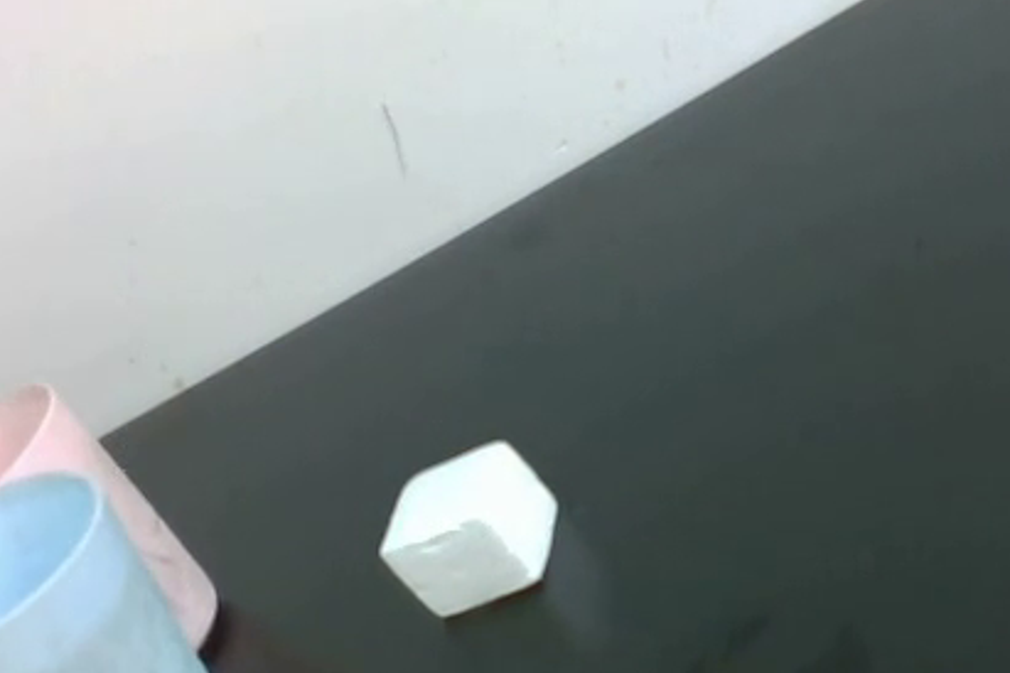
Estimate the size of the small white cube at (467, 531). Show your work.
Actual size: about 4.9 cm
Opposite edges: (389, 564), (553, 496)
Size in pixels = sqrt((553 - 389)^2 + (564 - 496)^2) = 178 px
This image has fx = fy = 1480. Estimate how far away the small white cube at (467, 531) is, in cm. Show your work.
Distance = focal length * actual size / size in pixels = 1480 * 4.9 / 178 = 40.7 cm
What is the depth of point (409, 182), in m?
0.578
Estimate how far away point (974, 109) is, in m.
0.443
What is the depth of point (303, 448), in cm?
52.8
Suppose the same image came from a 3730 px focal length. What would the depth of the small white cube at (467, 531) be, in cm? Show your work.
Distance = focal length * actual size / size in pixels = 3730 * 4.9 / 178 = 102.7 cm
